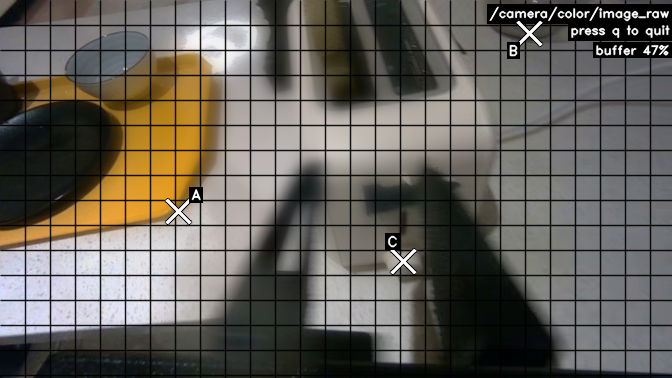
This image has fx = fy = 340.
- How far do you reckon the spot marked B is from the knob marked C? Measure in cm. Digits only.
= 42.2
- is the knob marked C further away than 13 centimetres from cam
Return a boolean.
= True
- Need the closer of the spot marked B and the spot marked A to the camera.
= spot marked A
